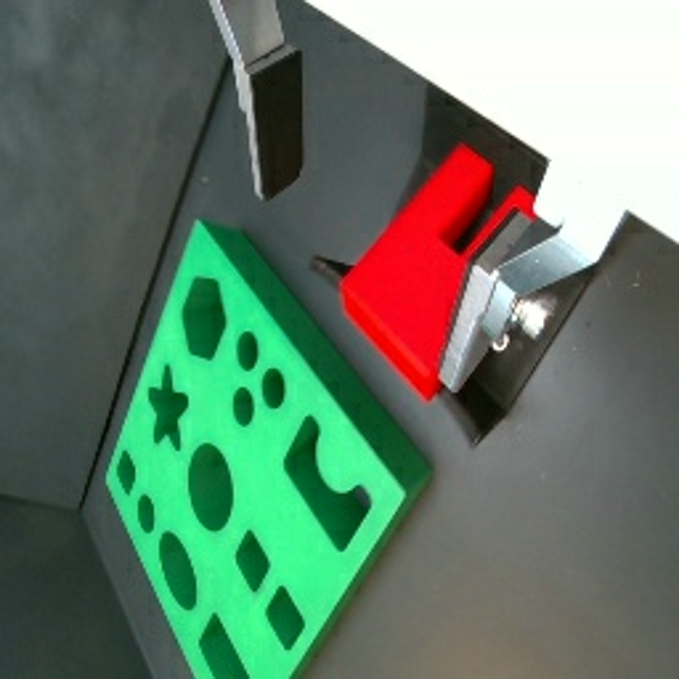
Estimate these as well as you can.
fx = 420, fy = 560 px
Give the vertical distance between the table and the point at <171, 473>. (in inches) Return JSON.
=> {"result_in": 2}
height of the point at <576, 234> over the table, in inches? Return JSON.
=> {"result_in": 7}
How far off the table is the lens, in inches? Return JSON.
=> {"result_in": 11}
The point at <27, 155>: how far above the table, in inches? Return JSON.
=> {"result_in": 4}
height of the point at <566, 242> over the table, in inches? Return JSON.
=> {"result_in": 7}
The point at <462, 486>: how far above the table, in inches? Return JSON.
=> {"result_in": 0}
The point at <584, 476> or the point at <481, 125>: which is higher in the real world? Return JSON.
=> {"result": "point at <481, 125>"}
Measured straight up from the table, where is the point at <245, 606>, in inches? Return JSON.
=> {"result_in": 2}
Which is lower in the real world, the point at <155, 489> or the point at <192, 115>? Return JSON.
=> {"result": "point at <192, 115>"}
